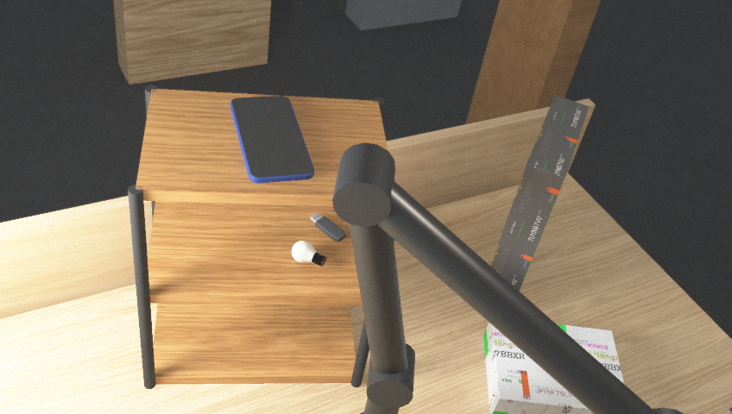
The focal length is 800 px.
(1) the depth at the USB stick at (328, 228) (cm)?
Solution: Approx. 103.1 centimetres.
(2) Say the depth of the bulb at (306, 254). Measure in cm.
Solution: Approx. 97.5 centimetres.
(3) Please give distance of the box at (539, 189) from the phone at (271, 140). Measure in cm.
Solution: Approx. 37.9 centimetres.
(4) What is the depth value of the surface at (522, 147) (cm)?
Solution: Approx. 139.6 centimetres.
